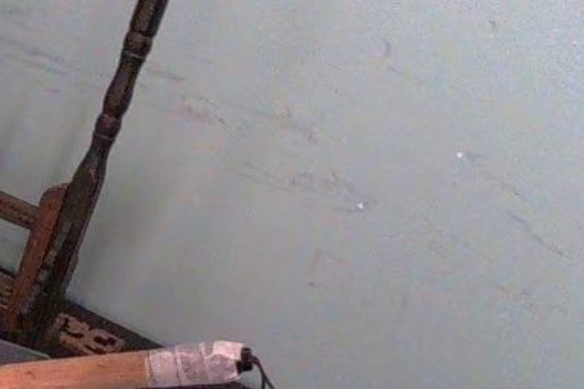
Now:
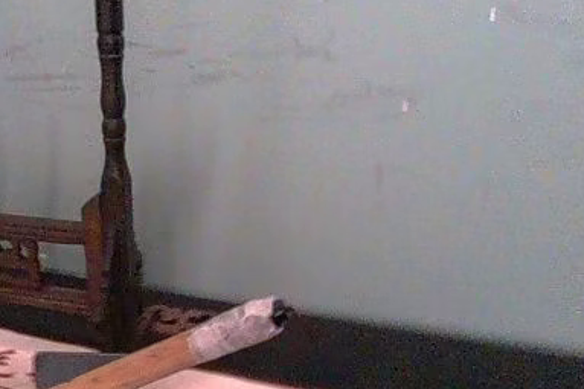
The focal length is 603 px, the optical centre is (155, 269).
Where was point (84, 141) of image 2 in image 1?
[48, 127]
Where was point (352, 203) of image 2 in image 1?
[284, 276]
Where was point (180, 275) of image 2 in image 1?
[96, 291]
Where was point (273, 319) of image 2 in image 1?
[238, 365]
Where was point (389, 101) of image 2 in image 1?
[349, 196]
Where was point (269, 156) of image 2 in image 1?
[224, 206]
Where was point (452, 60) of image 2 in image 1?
[413, 180]
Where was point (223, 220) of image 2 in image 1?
[158, 252]
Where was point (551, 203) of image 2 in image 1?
[450, 332]
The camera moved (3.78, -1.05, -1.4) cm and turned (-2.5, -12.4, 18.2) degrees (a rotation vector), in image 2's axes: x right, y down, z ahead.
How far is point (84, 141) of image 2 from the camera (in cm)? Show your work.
In image 1: (48, 127)
Lens distortion: small
Without the rotation = (48, 127) rotated by (2.5, 12.4, -18.2) degrees = (135, 123)
Shift in x = 135 - 84 = 51 px
Pixels from centre = 135 - 155 = -20 px
Depth = (focal length * move right - pixels from centre * move ahead) / shift = (603 * 3.78 - (-20) * (-1.4)) / 51 = (2279.34 - 28) / 51 = 2251.34 / 51 = 44.1 cm
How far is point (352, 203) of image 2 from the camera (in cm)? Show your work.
In image 1: (284, 276)
Lens distortion: small
Without the rotation = (284, 276) rotated by (2.5, 12.4, -18.2) degrees = (419, 184)
Shift in x = 419 - 352 = 67 px
Pixels from centre = 419 - 155 = 264 px
Depth = (focal length * move right - pixels from centre * move ahead) / shift = (603 * 3.78 - 264 * (-1.4)) / 67 = (2279.34 - (-369.6)) / 67 = 2648.94 / 67 = 39.5 cm
